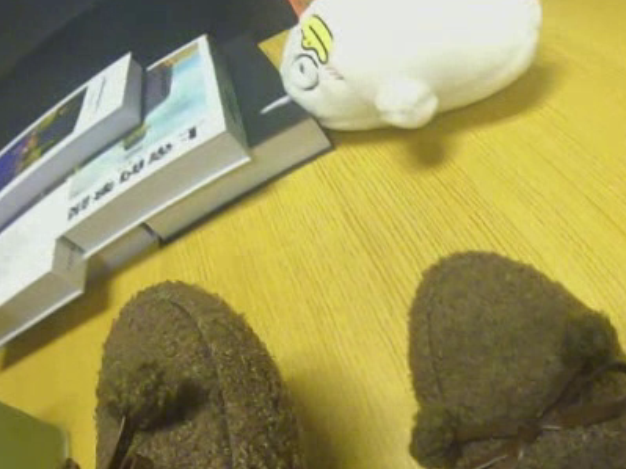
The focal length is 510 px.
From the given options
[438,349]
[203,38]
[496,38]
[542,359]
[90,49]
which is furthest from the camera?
[90,49]

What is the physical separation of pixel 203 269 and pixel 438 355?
226 millimetres

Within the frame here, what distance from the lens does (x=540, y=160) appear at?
308mm

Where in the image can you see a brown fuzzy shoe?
(204, 438)

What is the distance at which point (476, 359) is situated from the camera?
0.563 feet

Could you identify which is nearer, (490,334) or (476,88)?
(490,334)

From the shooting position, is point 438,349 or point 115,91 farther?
point 115,91

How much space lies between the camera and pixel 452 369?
17.5 cm

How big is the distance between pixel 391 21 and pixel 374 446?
298 millimetres

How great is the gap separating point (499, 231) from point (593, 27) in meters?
0.284

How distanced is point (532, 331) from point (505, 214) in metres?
0.141

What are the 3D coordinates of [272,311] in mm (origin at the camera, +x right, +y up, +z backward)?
(-25, -55, -319)

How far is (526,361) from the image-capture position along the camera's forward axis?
0.159 m

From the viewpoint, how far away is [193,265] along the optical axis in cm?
37.8

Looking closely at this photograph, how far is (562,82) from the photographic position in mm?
348

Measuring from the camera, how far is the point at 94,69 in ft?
2.179

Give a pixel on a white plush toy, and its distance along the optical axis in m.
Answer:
(416, 38), 0.310 m

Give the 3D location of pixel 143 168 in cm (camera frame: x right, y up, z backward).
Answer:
(-12.3, 6.1, -36.8)

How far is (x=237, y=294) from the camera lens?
340mm
